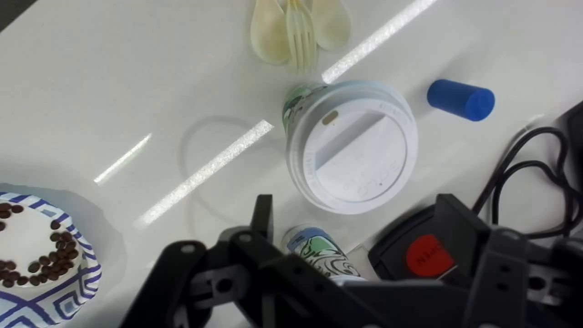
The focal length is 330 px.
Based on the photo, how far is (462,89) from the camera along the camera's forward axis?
0.30 metres

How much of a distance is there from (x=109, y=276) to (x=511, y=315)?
0.37 metres

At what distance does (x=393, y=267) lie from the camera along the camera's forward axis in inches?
14.30

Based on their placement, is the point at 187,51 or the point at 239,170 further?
the point at 239,170

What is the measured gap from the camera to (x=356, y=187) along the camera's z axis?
0.22 meters

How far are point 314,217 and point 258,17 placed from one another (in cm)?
21.0

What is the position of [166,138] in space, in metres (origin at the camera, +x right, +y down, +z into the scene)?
(-0.117, -0.025, 0.307)

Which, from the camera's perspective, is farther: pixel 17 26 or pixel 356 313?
pixel 17 26

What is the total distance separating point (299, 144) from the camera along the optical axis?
8.16 inches

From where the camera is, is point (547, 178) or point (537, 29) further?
point (547, 178)

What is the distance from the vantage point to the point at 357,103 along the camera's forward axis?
195 millimetres

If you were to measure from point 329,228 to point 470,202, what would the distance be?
7.10 inches

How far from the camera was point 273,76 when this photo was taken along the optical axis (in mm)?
305

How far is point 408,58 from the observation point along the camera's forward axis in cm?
32.5

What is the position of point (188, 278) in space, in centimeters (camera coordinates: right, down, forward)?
(-3.1, 3.2, 9.7)

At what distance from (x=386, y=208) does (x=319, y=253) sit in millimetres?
116

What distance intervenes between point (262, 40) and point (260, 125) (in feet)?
0.25

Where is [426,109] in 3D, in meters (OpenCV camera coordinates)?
(0.139, -0.060, 0.350)

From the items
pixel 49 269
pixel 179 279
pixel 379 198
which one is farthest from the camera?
pixel 49 269

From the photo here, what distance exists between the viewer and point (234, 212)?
1.149ft

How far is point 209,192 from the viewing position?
0.34 meters

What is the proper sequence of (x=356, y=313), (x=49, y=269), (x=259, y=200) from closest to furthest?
(x=356, y=313) → (x=259, y=200) → (x=49, y=269)

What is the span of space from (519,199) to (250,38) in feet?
1.25
